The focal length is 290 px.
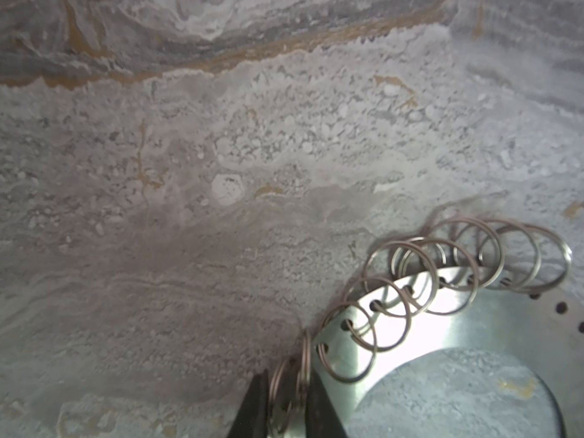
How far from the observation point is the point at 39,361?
0.324 ft

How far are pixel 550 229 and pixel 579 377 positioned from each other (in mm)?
55

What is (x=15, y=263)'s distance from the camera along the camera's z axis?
0.312ft

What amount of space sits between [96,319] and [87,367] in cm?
1.7

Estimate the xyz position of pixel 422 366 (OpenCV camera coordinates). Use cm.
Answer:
(4.7, 5.0, 10.4)

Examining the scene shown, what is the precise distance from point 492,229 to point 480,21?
0.208 feet

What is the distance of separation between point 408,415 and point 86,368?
0.118m

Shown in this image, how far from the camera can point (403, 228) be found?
0.099 m

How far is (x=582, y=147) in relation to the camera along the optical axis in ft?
0.326

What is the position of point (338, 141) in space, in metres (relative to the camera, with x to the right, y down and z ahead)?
(0.015, -0.024, 0.096)

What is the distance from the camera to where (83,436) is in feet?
0.334

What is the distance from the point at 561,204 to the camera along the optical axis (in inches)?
3.97

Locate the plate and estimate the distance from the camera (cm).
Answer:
(501, 323), 10.4 cm

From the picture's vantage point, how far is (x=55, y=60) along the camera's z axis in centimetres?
9.0

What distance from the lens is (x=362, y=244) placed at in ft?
0.326
